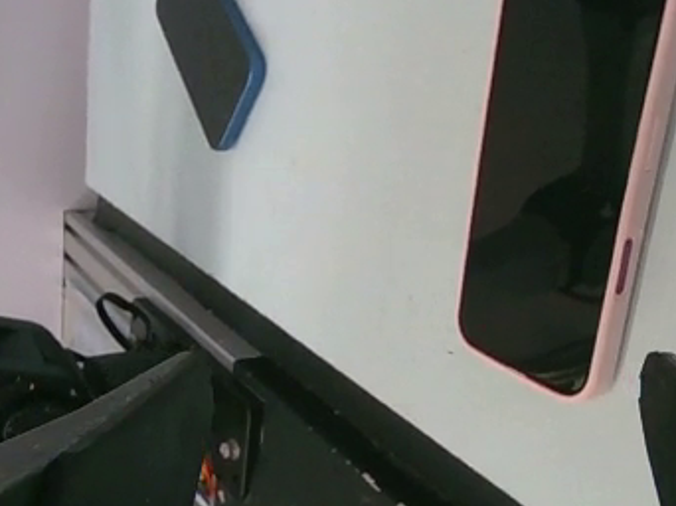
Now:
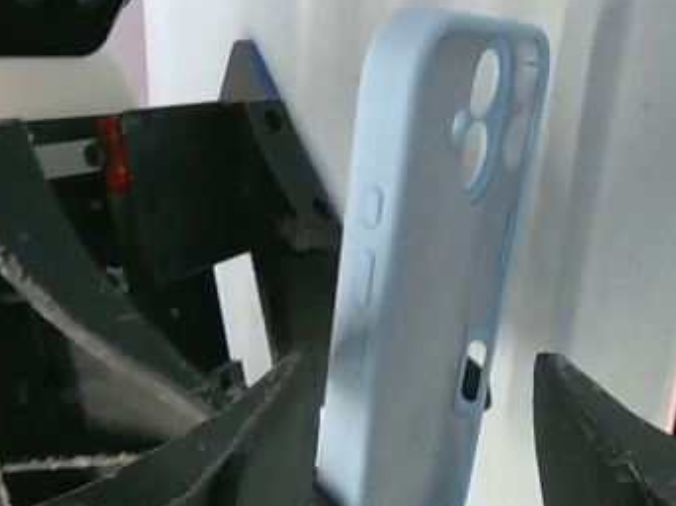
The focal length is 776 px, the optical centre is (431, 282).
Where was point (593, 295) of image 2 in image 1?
[446, 32]
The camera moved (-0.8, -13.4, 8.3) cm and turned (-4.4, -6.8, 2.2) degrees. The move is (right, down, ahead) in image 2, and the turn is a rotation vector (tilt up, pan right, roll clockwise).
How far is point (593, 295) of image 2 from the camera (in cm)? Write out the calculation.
Same point in image 1: (446, 32)
Lens distortion: small
Corrected for the turn = (446, 32) rotated by (4.4, 6.8, -2.2) degrees = (529, -40)
Shift in y = -40 - 295 = -335 px
Pixels from centre = -40 - 282 = -322 px
Depth = (focal length * move down - pixels from centre * move ahead) / shift = (776 * (-13.4) - (-322) * 8.3) / (-335) = (-10398.4 - (-2672.6)) / (-335) = -7725.8 / (-335) = 23.1 cm
